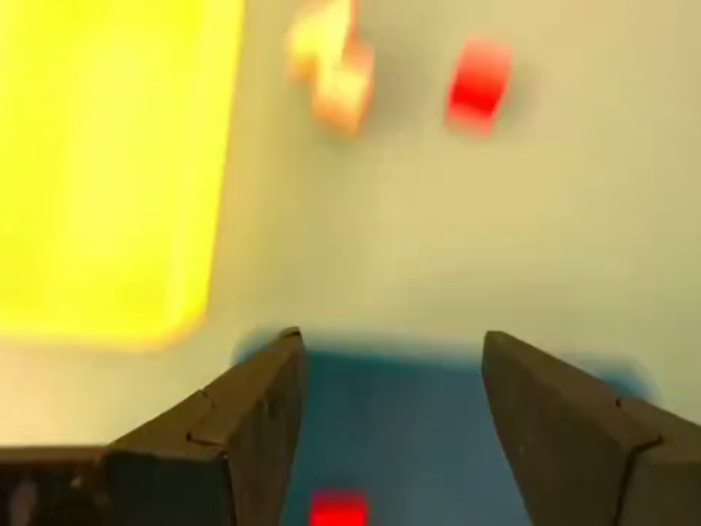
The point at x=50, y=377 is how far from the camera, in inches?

11.0 in.

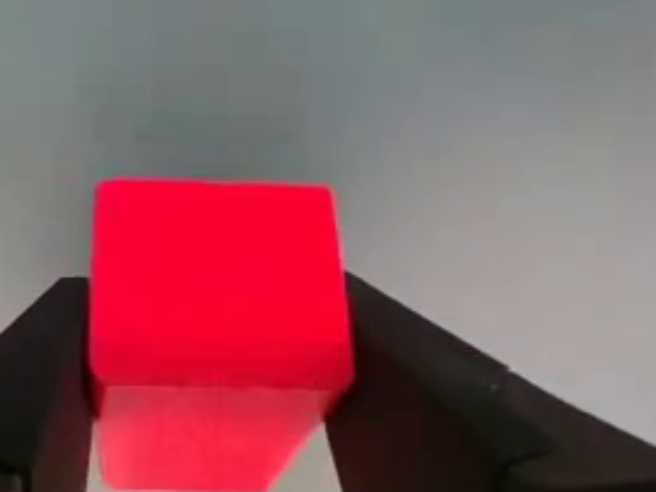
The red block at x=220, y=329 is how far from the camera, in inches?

3.3 in.

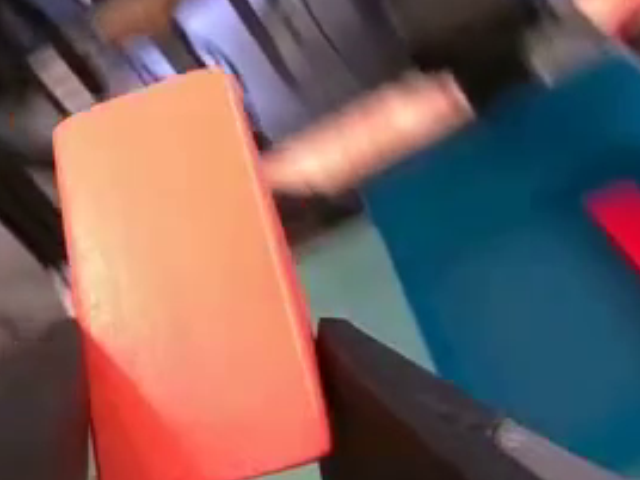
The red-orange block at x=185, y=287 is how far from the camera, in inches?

3.9 in.

